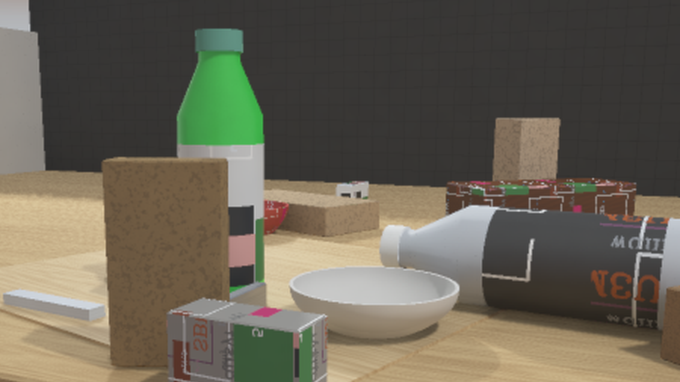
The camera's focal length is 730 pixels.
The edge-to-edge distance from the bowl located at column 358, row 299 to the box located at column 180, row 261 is 4.7 centimeters.
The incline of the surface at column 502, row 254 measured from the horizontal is 76 degrees.
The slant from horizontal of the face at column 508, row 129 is 90 degrees.
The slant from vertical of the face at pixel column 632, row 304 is 25 degrees.
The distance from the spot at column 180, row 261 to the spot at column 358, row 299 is 15.4 centimeters.
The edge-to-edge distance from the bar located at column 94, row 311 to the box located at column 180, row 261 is 6.7 centimeters.
